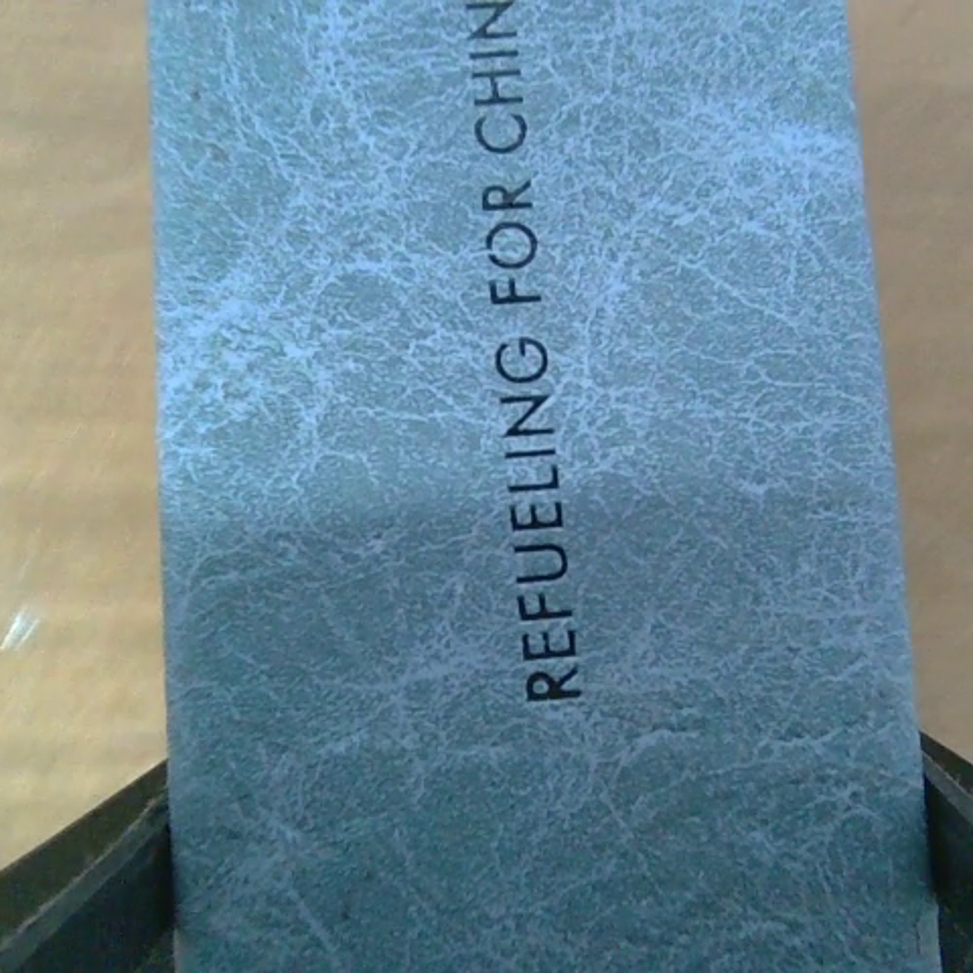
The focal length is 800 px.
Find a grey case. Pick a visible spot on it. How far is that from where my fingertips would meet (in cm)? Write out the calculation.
Where the fingertips would meet: pixel (562, 762), depth ≈ 9.6 cm
Grey case: pixel (540, 657), depth ≈ 6.7 cm
Forward = object depth − fingertip depth = 6.7 − 9.6 = -2.9 cm
Right of the fingertips ≈ -0.2 cm
Down from the fingertips ≈ -1.9 cm
Distance = √(forward² + right² + down²) = √((-2.9)² + (-0.2)² + (-1.9)²) = 3.5 cm
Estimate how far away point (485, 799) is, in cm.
6.6
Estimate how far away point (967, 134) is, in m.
0.14
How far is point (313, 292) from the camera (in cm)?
6.9
